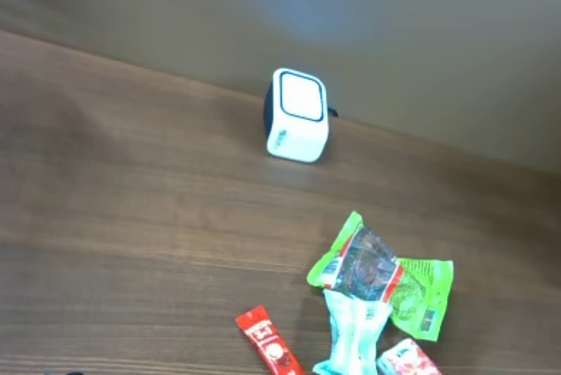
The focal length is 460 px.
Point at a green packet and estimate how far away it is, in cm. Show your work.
Location: (359, 270)
Edges: (330, 246), (445, 306)
Span in the image = √((445 − 330)² + (306 − 246)²) = 130 px
Actual span ≈ 16.5 cm
Distance from the camera = focal length × actual span ÷ span in the image = 460 × 16.5 ÷ 130 = 58.4 cm
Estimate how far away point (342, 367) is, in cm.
46.3
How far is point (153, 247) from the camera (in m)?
0.506
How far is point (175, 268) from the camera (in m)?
0.500
